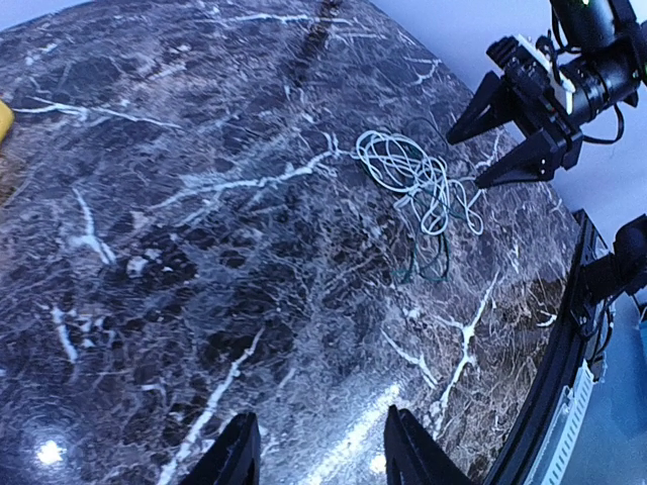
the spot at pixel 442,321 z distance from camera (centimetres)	29.6
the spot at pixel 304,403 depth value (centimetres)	22.1
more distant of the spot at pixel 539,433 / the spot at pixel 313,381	spot at pixel 539,433
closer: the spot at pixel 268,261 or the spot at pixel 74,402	spot at pixel 74,402
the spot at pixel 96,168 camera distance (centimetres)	23.2
